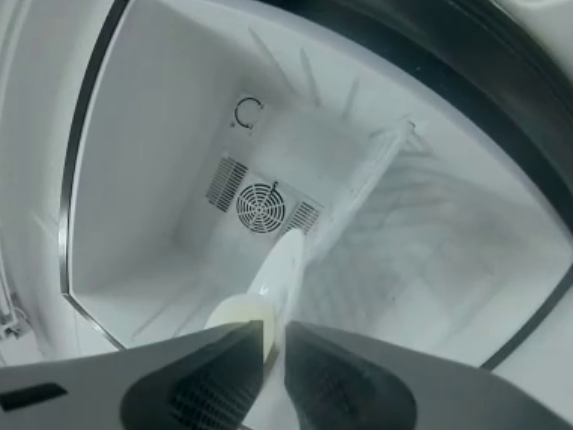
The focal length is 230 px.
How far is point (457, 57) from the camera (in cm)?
7.5
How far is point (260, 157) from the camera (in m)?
0.346
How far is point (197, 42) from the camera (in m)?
0.203
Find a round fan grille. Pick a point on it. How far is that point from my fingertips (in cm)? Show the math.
Where the fingertips would meet: pixel (261, 315), depth ≈ 10.7 cm
Round fan grille: pixel (260, 208), depth ≈ 35.4 cm
Forward = object depth - fingertip depth = 35.4 - 10.7 = 24.7 cm
Right of the fingertips ≈ -1.6 cm
Down from the fingertips ≈ -5.4 cm
Total distance = √(forward² + right² + down²) = √(24.7² + (-1.6)² + (-5.4)²) = 25.3 cm
